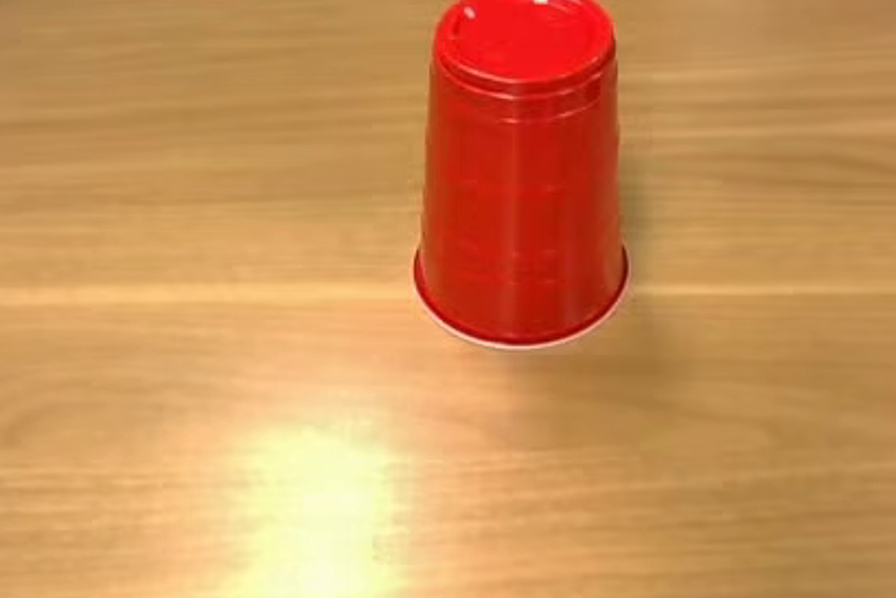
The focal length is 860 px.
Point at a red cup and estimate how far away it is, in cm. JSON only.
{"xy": [522, 261], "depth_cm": 32.9}
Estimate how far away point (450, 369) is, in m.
0.35
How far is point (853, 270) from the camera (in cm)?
37.4
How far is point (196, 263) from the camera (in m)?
0.40
